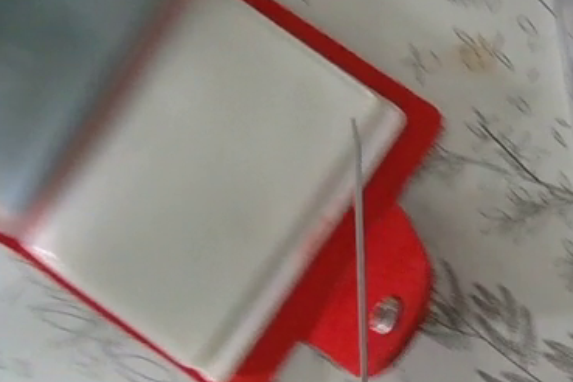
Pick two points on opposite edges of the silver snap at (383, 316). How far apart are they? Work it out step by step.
Actual span ≈ 1.2 cm
Opposite edges: (376, 333), (394, 296)
Apparent span = sqrt((394 - 376)^2 + (333 - 296)^2) = 41 px
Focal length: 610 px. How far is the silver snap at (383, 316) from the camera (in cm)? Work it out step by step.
Distance = focal length * actual span / apparent span = 610 * 1.2 / 41 = 17.9 cm
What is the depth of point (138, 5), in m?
0.174
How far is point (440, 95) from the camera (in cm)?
18.0
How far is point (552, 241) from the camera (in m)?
0.179
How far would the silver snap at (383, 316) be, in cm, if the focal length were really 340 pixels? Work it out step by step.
Distance = focal length * actual span / apparent span = 340 * 1.2 / 41 = 10.0 cm
